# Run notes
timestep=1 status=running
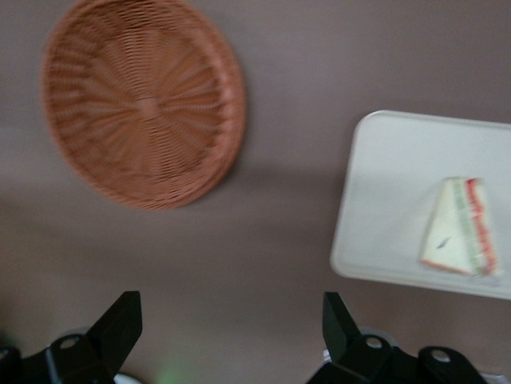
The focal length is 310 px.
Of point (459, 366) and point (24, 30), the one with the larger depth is point (24, 30).
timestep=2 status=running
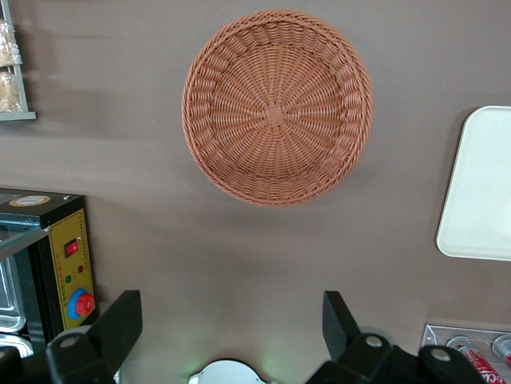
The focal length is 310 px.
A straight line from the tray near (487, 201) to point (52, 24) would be 80 cm long.
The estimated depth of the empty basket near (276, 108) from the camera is 51 cm.
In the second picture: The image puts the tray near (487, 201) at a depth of 54 cm.
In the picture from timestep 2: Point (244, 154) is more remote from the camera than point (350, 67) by 9 cm.
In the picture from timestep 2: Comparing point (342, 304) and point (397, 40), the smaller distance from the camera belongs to point (342, 304).
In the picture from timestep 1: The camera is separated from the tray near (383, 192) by 48 cm.
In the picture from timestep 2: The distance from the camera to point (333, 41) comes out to 44 cm.
